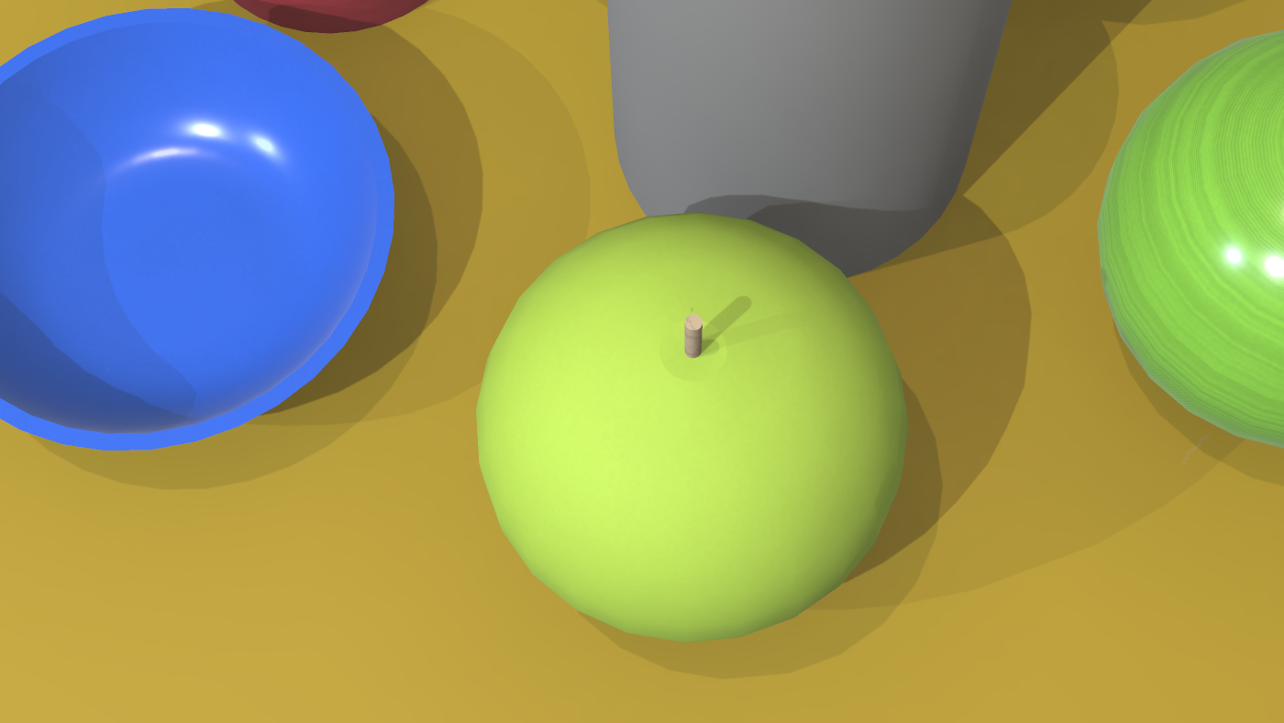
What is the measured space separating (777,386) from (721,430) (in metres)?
0.011

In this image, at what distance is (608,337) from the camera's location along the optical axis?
0.296 metres

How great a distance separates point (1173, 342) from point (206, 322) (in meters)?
0.168

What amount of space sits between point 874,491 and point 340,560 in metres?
0.099

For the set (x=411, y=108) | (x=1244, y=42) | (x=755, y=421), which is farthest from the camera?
(x=411, y=108)

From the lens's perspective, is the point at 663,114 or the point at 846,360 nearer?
the point at 846,360

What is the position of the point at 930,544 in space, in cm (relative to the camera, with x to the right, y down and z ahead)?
(5.0, 3.2, 34.7)

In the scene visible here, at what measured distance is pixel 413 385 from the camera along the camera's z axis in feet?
1.181

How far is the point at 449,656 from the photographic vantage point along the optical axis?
0.341 metres

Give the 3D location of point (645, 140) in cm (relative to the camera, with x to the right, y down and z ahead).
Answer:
(0.1, -3.8, 34.5)

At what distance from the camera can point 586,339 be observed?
297 mm

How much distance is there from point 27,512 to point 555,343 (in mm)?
112

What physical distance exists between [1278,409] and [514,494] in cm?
12.0

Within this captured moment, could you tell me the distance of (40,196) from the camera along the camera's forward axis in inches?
14.48

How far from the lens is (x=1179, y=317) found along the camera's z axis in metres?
0.315

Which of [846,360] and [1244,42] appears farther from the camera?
[1244,42]

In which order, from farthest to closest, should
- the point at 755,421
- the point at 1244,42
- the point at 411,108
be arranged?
the point at 411,108
the point at 1244,42
the point at 755,421

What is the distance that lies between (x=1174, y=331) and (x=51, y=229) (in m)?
0.199

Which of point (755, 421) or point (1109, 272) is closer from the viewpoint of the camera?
point (755, 421)

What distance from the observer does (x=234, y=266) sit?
0.365 meters

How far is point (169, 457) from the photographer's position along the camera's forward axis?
356 millimetres

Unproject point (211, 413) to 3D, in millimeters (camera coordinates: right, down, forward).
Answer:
(-74, 9, 343)

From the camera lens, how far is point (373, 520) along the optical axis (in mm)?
350
